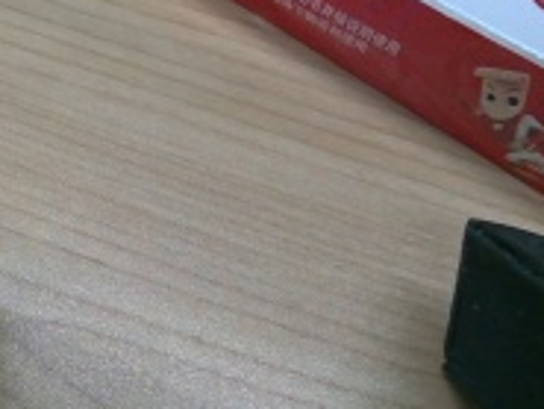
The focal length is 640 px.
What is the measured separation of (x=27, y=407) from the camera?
0.093m

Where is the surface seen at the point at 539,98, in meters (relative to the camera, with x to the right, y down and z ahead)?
(0.043, -0.017, 0.115)

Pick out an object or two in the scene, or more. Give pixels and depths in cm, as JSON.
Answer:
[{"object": "carton", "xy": [474, 25], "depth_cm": 11.3}]

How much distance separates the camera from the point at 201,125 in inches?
4.90

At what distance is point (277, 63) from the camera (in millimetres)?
135

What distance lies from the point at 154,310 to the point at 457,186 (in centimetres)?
6.1

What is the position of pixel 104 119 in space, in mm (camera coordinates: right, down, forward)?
(-33, -17, 122)

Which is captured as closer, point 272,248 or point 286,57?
point 272,248

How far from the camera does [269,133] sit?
0.126 metres

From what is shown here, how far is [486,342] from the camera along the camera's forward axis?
8.6 cm

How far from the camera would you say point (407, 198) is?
123 millimetres

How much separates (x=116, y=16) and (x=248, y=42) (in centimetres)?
2.9

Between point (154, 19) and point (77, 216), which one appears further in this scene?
point (154, 19)

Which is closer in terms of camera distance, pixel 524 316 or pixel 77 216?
pixel 524 316

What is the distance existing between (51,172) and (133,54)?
33 mm

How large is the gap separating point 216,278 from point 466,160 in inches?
2.12

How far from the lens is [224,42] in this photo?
0.446 feet

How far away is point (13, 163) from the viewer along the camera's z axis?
114mm
